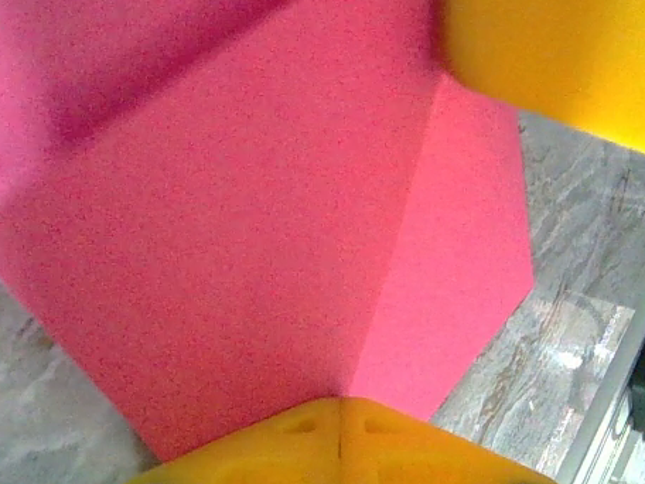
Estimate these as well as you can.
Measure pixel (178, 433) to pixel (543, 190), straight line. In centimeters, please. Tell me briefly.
~10.7 centimeters
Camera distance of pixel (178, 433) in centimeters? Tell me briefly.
7.1 centimeters from the camera.
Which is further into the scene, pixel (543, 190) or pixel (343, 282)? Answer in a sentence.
Pixel (543, 190) sits farther back.
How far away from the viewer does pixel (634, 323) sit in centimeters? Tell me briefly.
Around 24.5 centimeters.
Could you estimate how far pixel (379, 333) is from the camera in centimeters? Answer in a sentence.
Pixel (379, 333) sits about 9.7 centimeters away.
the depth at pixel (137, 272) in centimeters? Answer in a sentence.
It's about 6.1 centimeters away.
